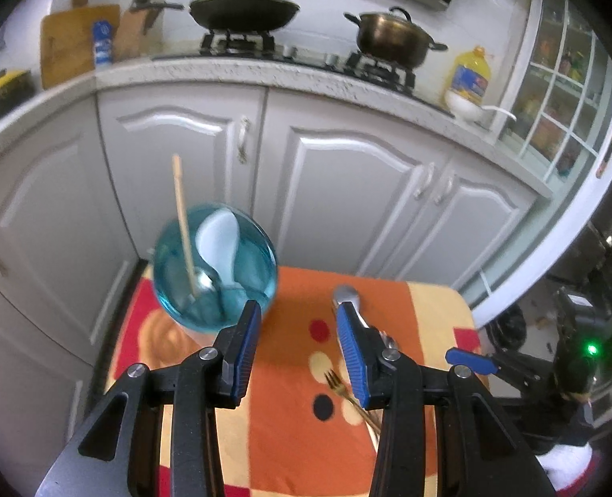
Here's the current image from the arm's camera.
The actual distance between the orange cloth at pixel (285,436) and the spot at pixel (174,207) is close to 640 millimetres.
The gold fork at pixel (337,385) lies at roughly 279 millimetres from the camera.
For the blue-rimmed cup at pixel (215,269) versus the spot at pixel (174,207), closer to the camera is the blue-rimmed cup at pixel (215,269).
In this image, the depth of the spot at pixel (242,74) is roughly 366 millimetres.
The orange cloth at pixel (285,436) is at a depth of 221 millimetres.
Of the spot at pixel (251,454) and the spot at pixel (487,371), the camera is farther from the spot at pixel (251,454).
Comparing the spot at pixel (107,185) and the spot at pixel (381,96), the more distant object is the spot at pixel (107,185).
